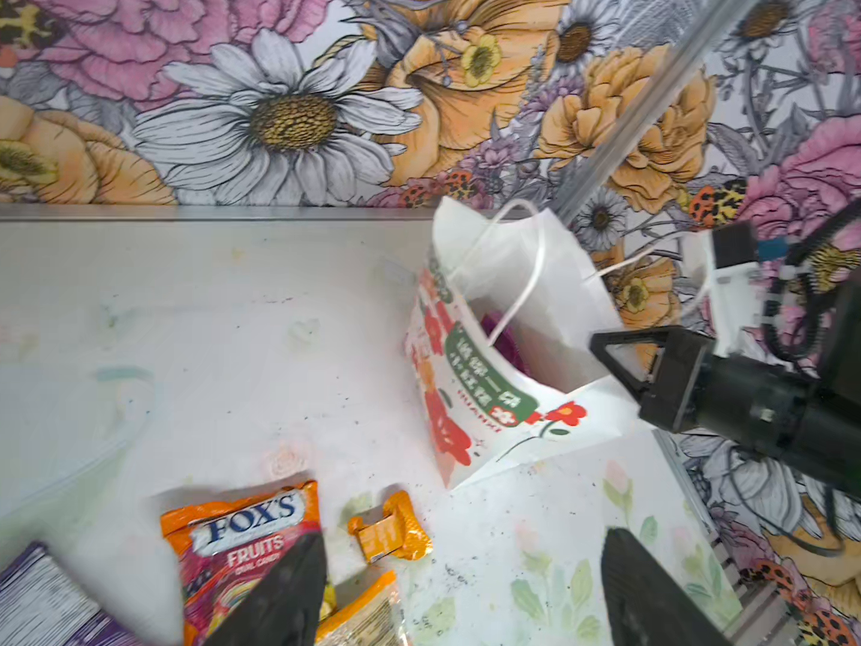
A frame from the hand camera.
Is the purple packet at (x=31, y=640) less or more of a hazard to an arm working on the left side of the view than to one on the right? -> more
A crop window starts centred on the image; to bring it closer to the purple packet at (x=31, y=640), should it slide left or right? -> left
